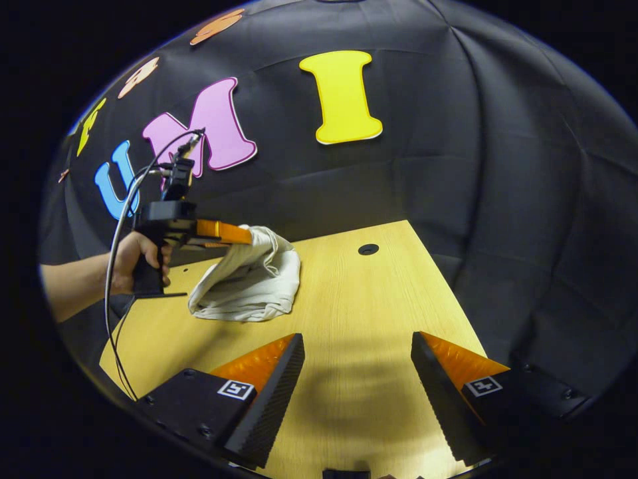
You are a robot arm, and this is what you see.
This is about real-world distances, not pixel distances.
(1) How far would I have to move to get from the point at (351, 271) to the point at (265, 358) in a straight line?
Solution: approx. 382 mm
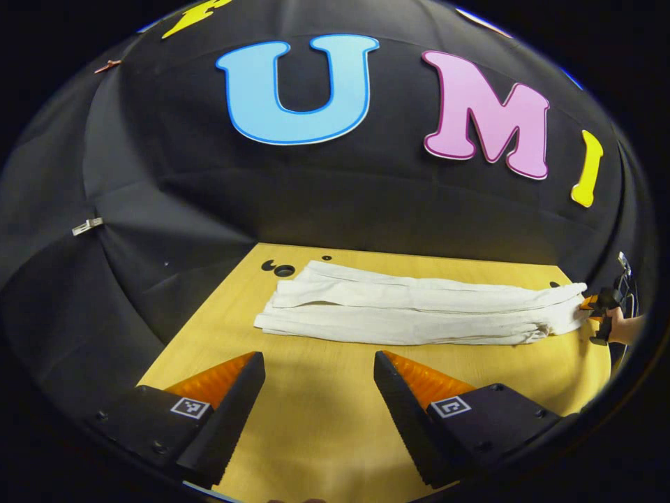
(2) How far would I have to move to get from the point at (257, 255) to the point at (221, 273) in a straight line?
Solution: approx. 184 mm
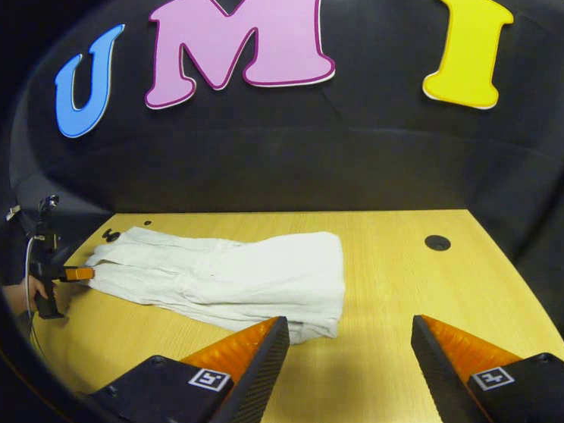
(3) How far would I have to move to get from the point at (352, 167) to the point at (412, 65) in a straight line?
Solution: approx. 257 mm
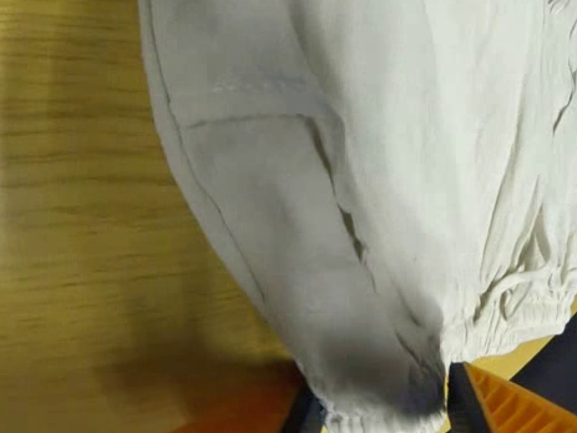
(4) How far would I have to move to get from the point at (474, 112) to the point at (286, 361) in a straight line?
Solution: approx. 130 mm
